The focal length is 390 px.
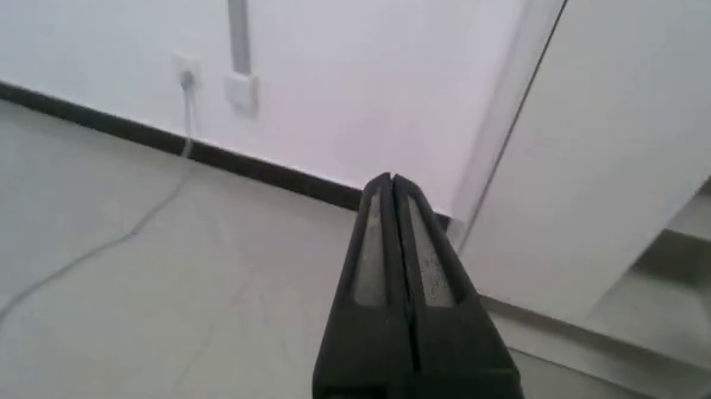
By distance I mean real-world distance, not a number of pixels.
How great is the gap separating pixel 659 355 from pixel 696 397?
0.09m

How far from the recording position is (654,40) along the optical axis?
0.42 m

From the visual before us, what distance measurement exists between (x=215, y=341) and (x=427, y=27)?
2.397 ft

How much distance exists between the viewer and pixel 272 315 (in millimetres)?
801

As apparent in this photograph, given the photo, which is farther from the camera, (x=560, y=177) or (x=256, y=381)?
(x=256, y=381)

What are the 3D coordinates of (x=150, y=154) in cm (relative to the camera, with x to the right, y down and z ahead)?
(-59.0, -12.8, 111.9)

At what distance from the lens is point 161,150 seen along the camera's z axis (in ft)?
3.73

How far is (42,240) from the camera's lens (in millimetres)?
887

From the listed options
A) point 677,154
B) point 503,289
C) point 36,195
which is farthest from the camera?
point 36,195

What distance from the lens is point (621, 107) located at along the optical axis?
18.38 inches

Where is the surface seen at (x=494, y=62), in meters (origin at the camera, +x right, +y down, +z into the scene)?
(0.265, -0.264, 0.746)

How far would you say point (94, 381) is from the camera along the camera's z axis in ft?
2.24

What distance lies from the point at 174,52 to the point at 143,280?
545mm

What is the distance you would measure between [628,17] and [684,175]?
22.3 cm

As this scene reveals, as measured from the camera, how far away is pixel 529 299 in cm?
70.0

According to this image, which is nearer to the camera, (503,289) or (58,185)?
(503,289)

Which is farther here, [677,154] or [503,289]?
[503,289]

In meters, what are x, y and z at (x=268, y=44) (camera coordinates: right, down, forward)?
(-0.194, -0.343, 0.864)

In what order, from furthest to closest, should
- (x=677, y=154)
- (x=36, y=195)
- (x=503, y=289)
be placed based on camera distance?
(x=36, y=195) > (x=503, y=289) > (x=677, y=154)

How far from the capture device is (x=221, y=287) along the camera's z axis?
0.84 metres

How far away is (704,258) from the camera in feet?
2.50

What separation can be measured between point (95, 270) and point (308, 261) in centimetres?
45.9

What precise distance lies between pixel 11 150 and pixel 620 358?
1.61m
